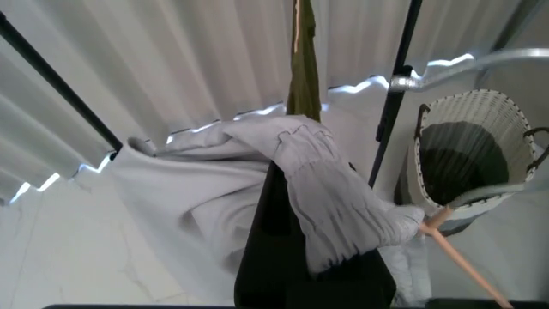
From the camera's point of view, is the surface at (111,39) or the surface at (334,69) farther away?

the surface at (334,69)

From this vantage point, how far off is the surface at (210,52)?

126 centimeters

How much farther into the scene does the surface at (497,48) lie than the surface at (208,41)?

35 centimeters

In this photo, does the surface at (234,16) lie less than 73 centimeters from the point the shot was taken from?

nope

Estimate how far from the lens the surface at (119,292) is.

118 centimeters

